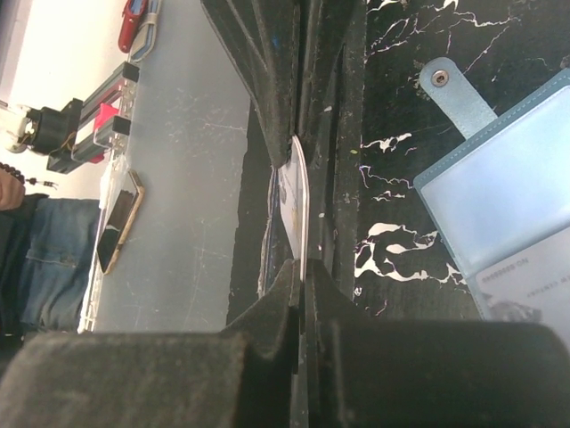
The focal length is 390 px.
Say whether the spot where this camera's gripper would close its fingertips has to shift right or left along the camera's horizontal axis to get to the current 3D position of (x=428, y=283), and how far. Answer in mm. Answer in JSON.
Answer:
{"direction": "right", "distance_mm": 82}

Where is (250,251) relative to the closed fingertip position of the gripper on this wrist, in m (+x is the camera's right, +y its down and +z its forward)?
(-0.041, 0.016, 0.229)

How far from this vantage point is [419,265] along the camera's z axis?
24.3 cm

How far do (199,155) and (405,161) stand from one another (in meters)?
0.303

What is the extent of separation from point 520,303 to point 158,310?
431 millimetres

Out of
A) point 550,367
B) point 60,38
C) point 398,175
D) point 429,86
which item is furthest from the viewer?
point 60,38

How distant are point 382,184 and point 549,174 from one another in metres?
0.111

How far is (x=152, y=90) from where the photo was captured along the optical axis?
26.76 inches

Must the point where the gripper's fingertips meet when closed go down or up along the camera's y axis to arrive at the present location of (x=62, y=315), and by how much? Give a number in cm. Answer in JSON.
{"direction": "down", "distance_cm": 20.7}

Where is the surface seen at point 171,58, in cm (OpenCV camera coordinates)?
(-18.4, -25.3, 64.1)

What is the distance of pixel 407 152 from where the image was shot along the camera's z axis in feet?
0.875

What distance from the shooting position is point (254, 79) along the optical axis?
148mm

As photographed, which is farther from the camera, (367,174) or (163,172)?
(163,172)

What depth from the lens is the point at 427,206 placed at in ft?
0.771

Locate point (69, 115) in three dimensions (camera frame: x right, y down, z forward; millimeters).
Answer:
(-509, -232, 942)

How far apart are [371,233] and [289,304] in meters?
0.191

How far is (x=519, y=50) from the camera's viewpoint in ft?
0.724

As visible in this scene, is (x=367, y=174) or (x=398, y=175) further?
(x=367, y=174)

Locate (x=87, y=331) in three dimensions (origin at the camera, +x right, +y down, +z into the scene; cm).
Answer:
(-33.7, 20.1, 67.8)

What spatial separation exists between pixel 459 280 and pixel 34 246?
1029mm

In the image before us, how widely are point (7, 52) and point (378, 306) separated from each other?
228.5 cm

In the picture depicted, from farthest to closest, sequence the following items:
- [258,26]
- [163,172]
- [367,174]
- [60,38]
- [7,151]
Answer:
[60,38] > [7,151] > [163,172] > [367,174] > [258,26]

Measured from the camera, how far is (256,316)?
0.089 meters

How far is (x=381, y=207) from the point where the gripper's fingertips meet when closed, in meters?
0.142

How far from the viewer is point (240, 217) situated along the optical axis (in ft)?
1.318

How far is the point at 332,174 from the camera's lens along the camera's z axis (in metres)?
0.322

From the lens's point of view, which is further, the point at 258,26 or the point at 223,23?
the point at 223,23
